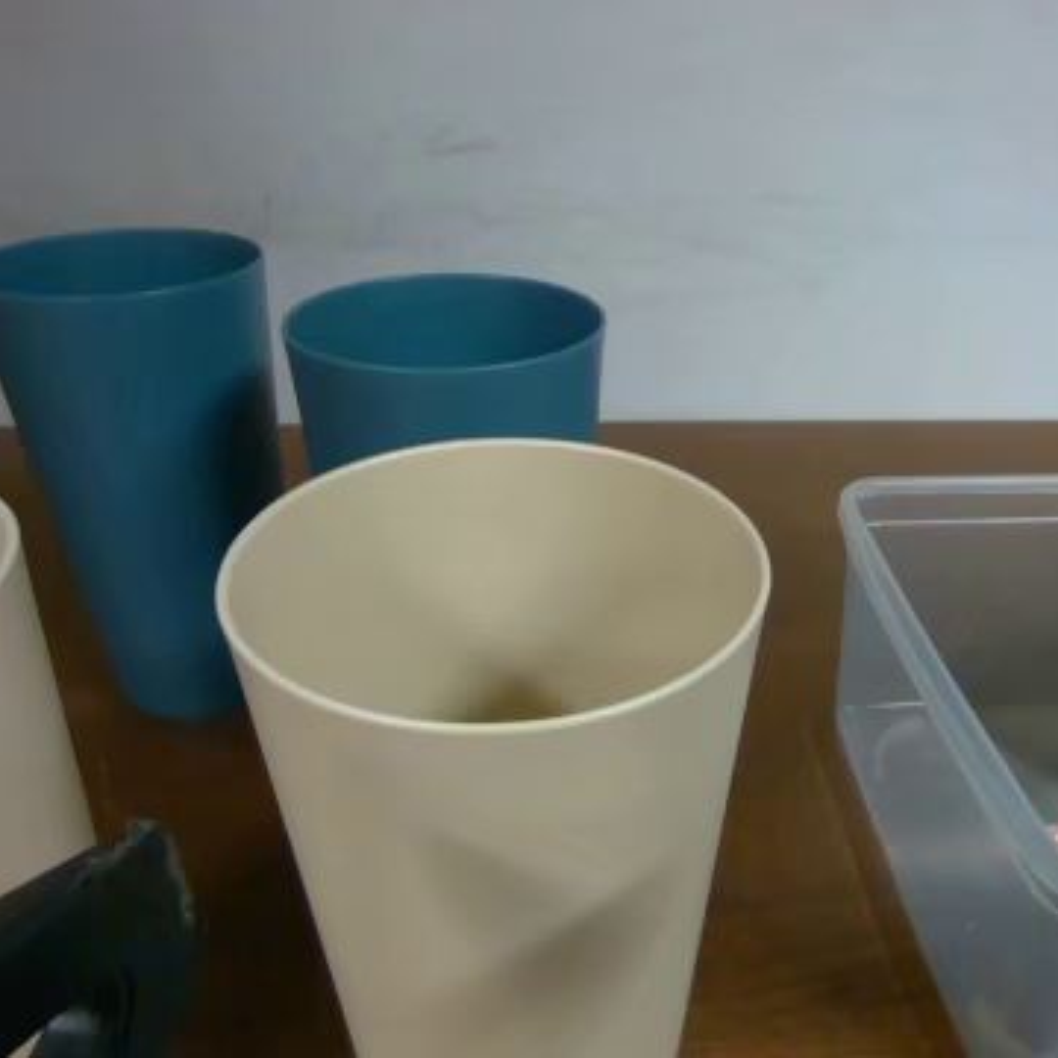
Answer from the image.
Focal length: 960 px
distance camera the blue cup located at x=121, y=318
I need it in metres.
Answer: Approximately 0.279 metres.
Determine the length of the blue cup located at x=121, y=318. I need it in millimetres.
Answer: Around 178 millimetres, longest side.
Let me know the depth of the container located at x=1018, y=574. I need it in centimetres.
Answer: It's 35.9 centimetres away.
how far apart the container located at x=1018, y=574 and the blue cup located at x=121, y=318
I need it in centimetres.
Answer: The distance is about 31.4 centimetres.
